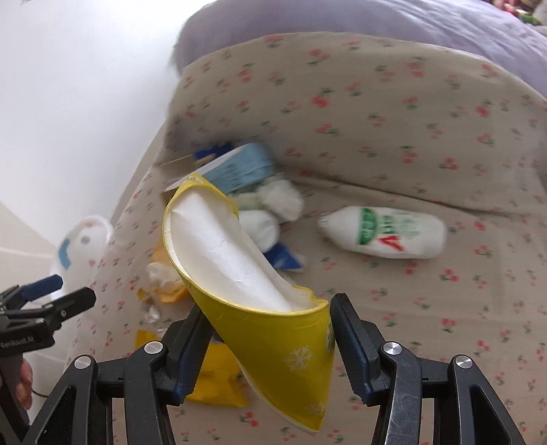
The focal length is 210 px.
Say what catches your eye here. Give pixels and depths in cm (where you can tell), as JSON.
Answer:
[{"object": "cherry-print cover", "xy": [393, 103], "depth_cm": 16.4}, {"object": "crushed yellow paper cup", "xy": [253, 274]}]

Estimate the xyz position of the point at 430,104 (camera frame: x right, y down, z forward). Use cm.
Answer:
(13.0, -10.4, 15.0)

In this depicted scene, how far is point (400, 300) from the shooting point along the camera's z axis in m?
0.183

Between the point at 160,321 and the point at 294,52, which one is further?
the point at 160,321

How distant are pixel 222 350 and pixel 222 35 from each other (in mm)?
315

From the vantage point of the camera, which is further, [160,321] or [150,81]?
[150,81]

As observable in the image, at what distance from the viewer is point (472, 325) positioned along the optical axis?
0.488ft

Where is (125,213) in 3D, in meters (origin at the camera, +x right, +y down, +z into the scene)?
(-0.237, -0.025, 0.331)

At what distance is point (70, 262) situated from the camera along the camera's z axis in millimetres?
365

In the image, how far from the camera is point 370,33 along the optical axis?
147 millimetres

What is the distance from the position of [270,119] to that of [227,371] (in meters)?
0.235

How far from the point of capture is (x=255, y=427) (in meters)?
0.155

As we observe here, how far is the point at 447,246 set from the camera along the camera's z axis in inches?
7.44

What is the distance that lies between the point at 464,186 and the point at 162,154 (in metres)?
0.401

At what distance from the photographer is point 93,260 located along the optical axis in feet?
1.410

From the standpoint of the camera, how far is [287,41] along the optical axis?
0.166 meters

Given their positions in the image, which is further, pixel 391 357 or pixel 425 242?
pixel 425 242

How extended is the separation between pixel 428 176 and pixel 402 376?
0.646 feet
